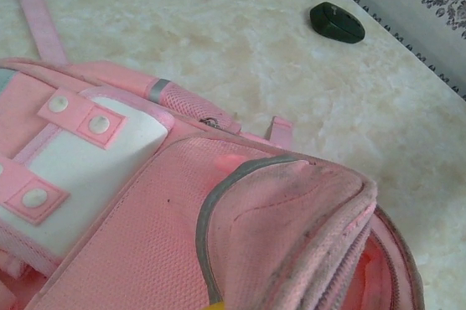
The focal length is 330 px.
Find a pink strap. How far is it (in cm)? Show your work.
Location: (43, 30)
Edge pixels: (32, 33), (54, 25)
Span in the image = √((54 − 32)² + (33 − 25)²) = 23 px
Physical span ≈ 2.7 cm
Depth = focal length × physical span / span in the image = 330 × 2.7 / 23 = 38.7 cm
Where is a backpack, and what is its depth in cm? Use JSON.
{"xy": [134, 212], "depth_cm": 18.7}
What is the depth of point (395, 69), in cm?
54.1
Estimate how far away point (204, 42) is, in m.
0.448
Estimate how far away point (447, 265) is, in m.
0.398
